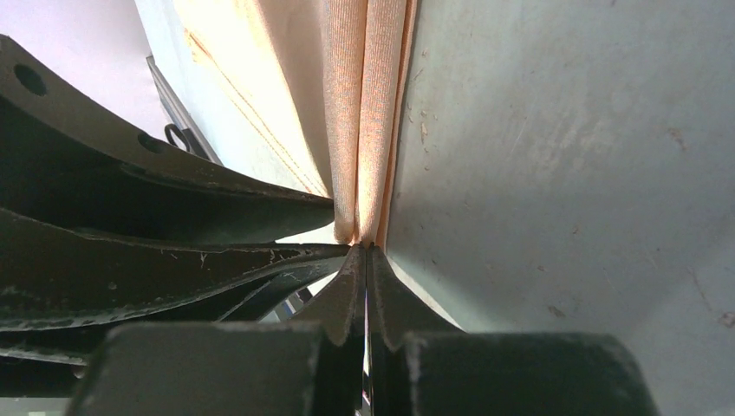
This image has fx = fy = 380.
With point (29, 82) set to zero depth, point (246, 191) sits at 42 mm.
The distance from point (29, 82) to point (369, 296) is 97 mm.
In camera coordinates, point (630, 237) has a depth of 69 mm.
